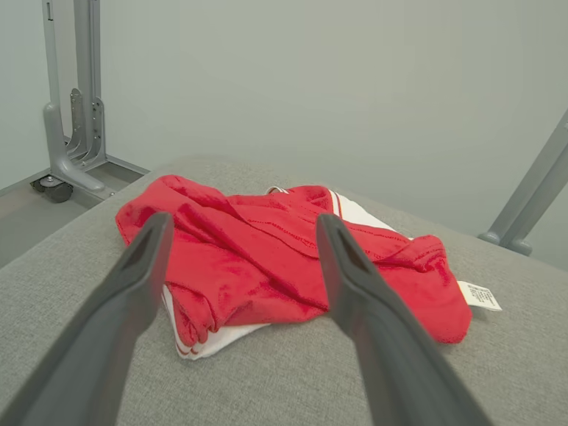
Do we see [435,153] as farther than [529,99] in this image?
Yes

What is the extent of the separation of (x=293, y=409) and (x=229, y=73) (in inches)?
27.62

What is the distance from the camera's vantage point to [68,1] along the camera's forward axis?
2.440 ft

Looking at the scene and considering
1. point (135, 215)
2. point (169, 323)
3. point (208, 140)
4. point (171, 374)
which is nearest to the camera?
point (171, 374)

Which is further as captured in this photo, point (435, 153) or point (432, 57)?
point (435, 153)

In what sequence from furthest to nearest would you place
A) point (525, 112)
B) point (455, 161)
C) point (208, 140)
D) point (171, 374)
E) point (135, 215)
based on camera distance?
1. point (208, 140)
2. point (455, 161)
3. point (525, 112)
4. point (135, 215)
5. point (171, 374)

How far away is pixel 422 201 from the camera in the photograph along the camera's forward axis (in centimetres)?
79.5

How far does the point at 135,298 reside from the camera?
0.243 ft

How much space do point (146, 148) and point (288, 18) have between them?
1.610 feet

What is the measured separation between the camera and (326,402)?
239mm

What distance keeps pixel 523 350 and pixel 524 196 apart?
51.3cm

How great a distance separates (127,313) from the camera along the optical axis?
0.232 ft

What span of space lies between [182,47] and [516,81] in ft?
2.101

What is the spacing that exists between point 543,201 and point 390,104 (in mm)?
338

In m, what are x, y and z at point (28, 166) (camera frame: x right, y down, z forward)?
(-0.609, -0.111, 0.773)

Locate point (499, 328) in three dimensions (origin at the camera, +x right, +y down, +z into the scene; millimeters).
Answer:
(180, 98, 333)

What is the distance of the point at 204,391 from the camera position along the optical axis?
0.225 m

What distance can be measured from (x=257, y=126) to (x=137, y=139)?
350 millimetres

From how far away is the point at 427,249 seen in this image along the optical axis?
34.9 cm

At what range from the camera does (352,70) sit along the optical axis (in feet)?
2.324

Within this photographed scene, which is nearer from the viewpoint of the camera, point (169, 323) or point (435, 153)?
point (169, 323)

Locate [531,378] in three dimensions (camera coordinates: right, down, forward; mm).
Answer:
(184, 124, 297)

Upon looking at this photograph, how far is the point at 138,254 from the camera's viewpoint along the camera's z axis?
84mm
